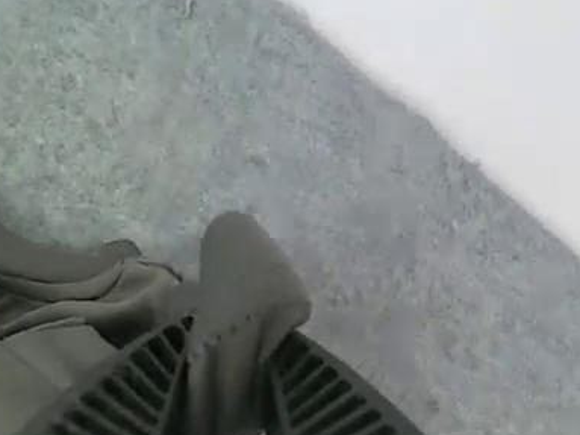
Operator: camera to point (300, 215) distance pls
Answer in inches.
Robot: About 14.6 in from the camera.
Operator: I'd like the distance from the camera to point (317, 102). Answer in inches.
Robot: Point (317, 102) sits about 15.4 in away.
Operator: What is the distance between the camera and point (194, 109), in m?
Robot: Approximately 0.356 m.
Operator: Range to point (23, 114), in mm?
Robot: I'd estimate 316 mm.
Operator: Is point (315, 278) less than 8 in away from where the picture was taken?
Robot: No
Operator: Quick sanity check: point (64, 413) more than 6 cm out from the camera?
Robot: Yes
